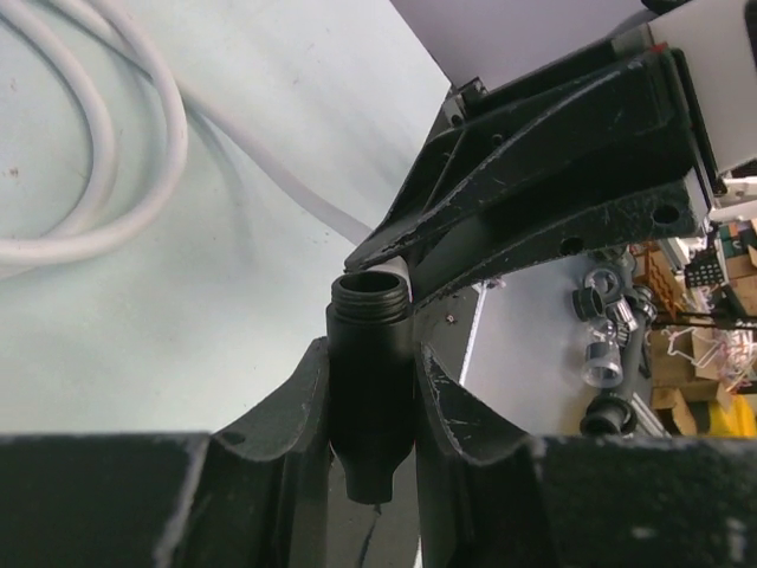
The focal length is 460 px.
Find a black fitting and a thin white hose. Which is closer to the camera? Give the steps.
Black fitting: pixel (369, 312), depth ≈ 12.1 cm
Thin white hose: pixel (232, 124), depth ≈ 39.2 cm
Depths: 12.1 < 39.2
Answer: black fitting
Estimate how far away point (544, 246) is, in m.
0.176
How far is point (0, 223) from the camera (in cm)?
26.1
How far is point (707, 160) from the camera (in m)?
0.156
